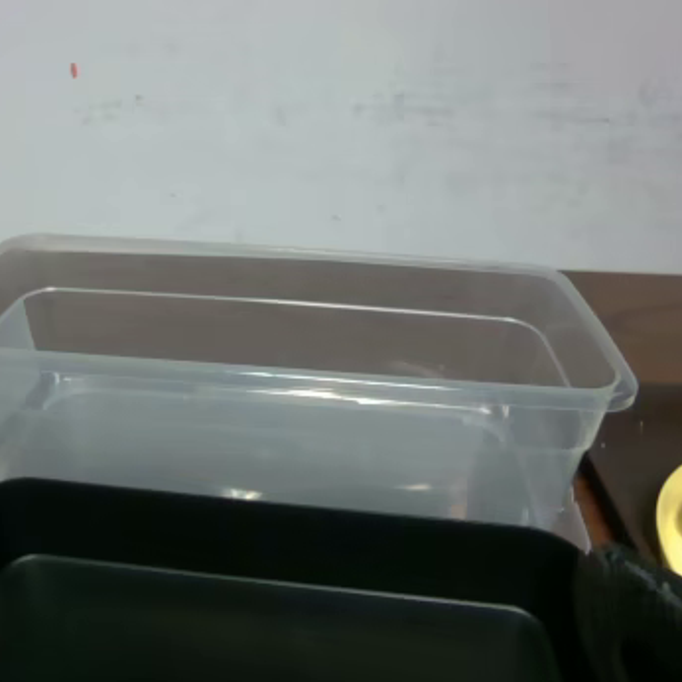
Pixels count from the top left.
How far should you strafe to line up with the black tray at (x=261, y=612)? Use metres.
0.009 meters left

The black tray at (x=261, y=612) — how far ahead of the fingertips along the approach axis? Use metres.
0.129 meters

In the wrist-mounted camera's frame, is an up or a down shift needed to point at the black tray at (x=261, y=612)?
Down

